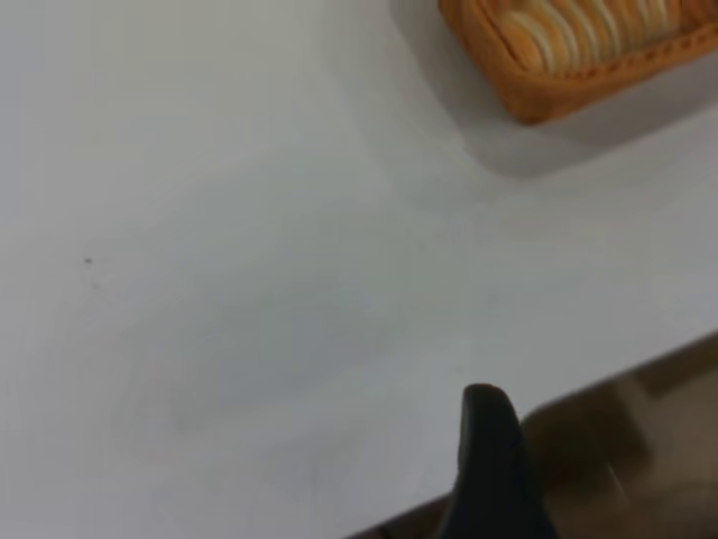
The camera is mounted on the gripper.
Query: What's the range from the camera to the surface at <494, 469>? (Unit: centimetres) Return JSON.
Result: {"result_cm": 9.9}
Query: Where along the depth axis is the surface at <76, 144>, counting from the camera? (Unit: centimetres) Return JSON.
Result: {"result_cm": 50.6}
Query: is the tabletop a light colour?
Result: yes, it's whitish
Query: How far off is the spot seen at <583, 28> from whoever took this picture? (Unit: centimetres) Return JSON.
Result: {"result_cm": 45.4}
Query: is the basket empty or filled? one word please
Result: filled
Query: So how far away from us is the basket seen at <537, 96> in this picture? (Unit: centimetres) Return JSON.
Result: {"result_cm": 42.0}
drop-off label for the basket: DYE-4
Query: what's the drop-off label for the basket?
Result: it's DYE-4
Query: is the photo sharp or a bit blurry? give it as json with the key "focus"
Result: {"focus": "a bit blurry"}
